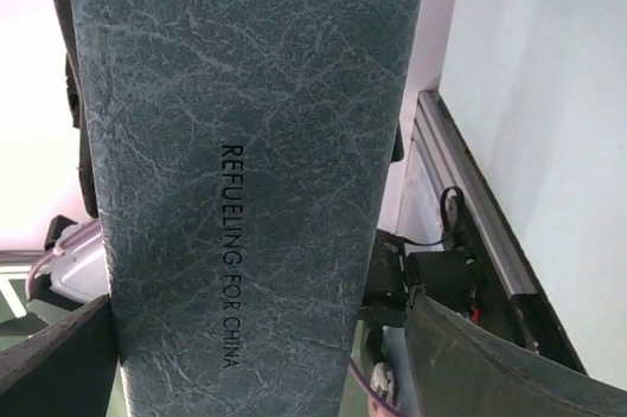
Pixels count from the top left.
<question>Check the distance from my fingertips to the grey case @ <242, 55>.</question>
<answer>2.9 in</answer>
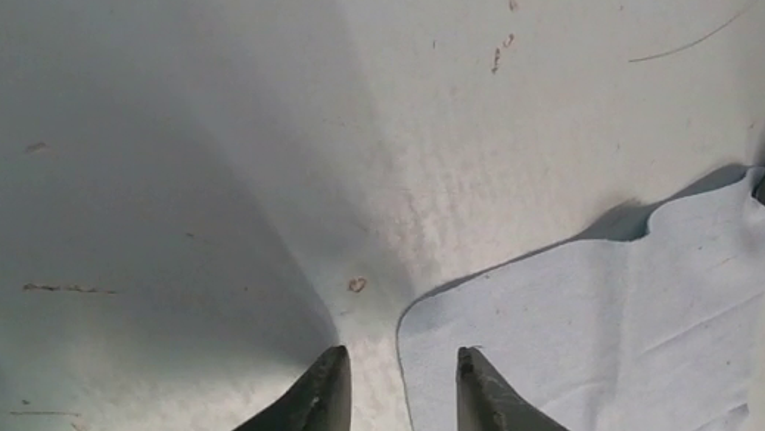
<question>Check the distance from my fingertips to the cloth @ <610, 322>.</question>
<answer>2.9 in</answer>
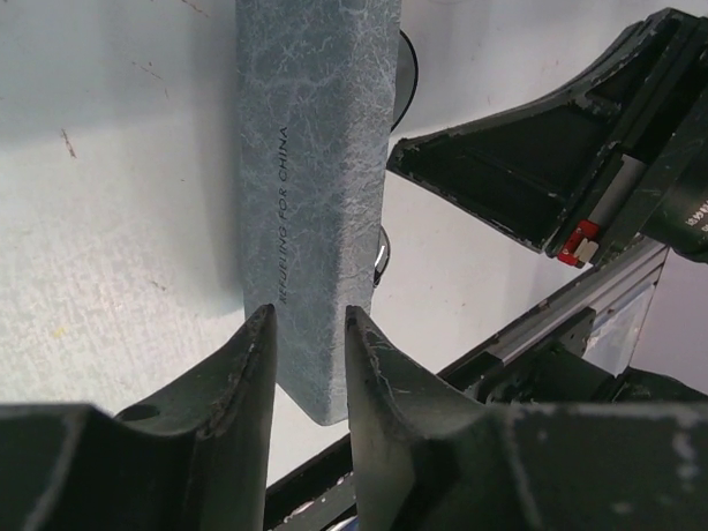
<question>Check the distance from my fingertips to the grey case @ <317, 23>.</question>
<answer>3.3 in</answer>
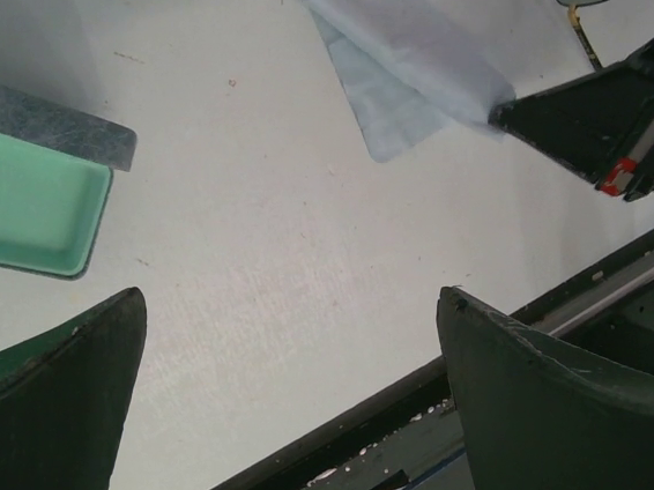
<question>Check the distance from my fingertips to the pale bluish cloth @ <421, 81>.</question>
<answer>9.3 in</answer>
